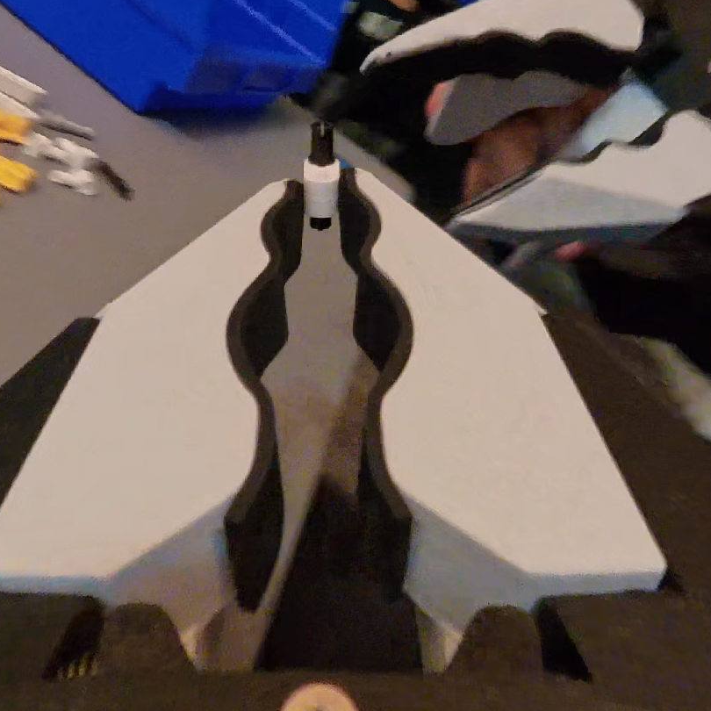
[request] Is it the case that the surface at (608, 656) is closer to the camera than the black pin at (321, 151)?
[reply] Yes
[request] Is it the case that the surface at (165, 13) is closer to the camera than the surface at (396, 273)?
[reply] No
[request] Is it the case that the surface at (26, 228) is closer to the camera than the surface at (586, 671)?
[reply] No
